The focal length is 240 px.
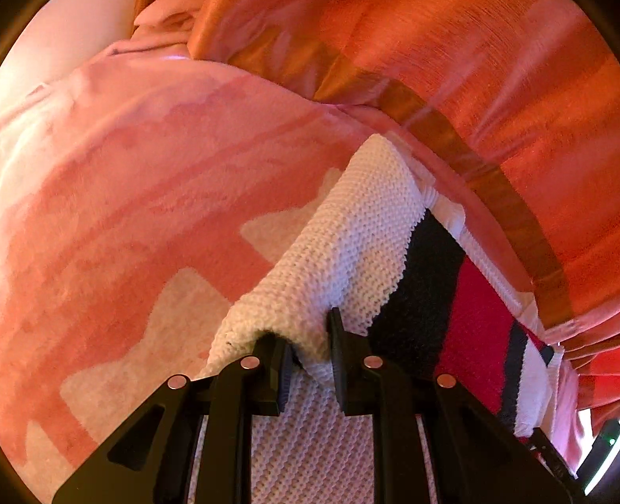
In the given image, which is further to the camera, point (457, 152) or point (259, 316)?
point (457, 152)

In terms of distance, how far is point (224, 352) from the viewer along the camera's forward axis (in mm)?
94

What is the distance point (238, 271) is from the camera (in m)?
0.130

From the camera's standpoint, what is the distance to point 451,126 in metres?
0.216

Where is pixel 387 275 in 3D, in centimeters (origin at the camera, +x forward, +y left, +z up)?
(14.0, -4.6, -1.4)

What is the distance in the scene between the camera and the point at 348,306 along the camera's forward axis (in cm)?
12.3

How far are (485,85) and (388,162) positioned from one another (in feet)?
0.499

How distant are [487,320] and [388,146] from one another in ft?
0.556

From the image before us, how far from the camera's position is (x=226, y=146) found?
0.165 metres

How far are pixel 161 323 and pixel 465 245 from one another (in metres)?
0.275

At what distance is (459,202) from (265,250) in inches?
10.41

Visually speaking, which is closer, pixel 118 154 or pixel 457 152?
pixel 118 154

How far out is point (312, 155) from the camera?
0.646ft

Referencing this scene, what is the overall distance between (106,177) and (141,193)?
35 mm

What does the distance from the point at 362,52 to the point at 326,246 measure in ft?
0.690

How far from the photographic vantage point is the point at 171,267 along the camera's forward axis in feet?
0.377

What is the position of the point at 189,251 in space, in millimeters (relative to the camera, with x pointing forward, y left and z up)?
(123, 66, 1)

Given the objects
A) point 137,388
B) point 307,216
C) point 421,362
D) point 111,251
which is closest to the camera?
point 137,388

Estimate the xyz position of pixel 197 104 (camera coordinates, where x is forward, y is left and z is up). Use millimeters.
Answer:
(171, 98, 131)

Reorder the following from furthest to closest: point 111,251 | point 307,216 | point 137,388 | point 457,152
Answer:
1. point 457,152
2. point 307,216
3. point 111,251
4. point 137,388

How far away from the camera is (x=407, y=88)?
20.1 cm

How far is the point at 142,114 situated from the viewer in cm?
14.5

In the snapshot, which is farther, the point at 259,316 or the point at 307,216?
the point at 307,216
